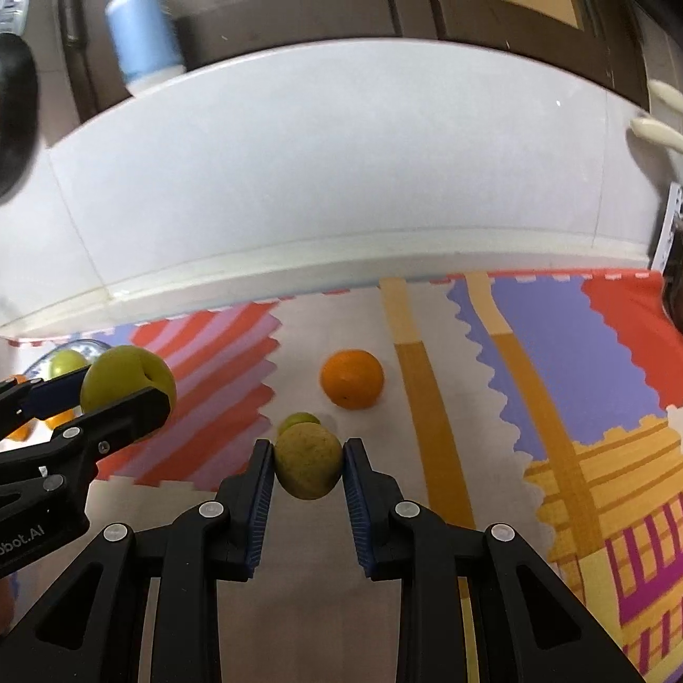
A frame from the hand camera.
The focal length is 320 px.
In which direction, leftward or rightward from the camera, would a sideways sweep of the apple bring it into contact with the small yellow-green fruit at [309, 461]?
rightward
For someone standing behind the camera and facing the same way, is the apple to their right or left of the orange at [352, 378]?
left
Suppose a sound pulse were emitted from the camera. Which would it hit later, the orange at [352, 378] or the small yellow-green fruit at [309, 461]?
the orange
If I tell someone to run a cable straight from the camera to one object, which needs less cable, the apple or the orange at [352, 378]?
the apple
